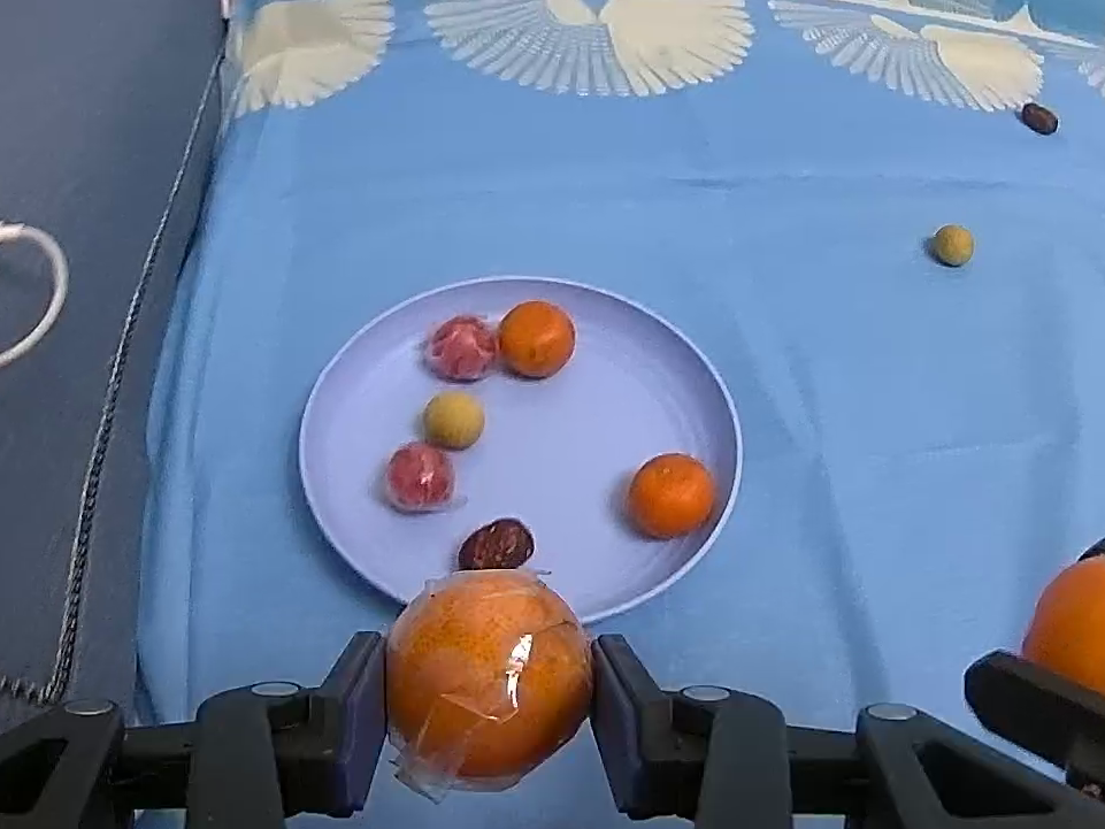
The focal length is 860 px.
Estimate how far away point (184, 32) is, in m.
0.508
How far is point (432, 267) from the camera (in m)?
0.487
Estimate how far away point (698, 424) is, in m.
0.401
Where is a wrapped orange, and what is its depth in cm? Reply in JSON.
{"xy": [488, 677], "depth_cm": 12.9}
